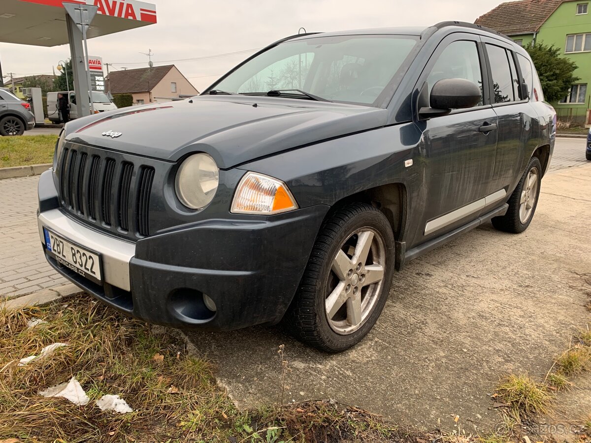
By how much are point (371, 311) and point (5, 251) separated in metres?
3.11

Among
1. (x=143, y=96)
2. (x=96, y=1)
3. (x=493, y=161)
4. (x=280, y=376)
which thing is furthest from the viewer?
(x=143, y=96)

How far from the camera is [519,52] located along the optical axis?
446cm

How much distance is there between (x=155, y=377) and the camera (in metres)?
2.19

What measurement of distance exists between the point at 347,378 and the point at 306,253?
71cm

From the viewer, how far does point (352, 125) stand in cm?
228

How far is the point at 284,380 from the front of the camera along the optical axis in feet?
7.14

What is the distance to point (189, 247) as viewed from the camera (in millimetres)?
1864

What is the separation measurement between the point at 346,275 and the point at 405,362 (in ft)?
1.88

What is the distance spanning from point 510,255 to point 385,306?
5.77ft

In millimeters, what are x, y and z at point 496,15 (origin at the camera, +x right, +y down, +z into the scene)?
(17123, -17584, 39188)

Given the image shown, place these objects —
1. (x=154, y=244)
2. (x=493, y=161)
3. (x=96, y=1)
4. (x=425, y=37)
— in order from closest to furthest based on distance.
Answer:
(x=154, y=244), (x=425, y=37), (x=493, y=161), (x=96, y=1)

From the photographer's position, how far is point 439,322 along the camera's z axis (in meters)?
2.88

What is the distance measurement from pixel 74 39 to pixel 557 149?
16.7 m

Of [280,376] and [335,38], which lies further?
[335,38]

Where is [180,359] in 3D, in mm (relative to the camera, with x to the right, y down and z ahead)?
(-589, 705, 2357)

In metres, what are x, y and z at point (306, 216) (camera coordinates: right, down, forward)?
(0.05, -0.02, 1.98)

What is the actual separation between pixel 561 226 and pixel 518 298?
2.45m

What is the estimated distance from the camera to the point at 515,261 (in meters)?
4.05

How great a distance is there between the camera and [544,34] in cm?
3681

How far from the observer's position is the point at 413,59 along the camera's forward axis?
2785 mm

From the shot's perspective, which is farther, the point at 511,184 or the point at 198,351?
the point at 511,184
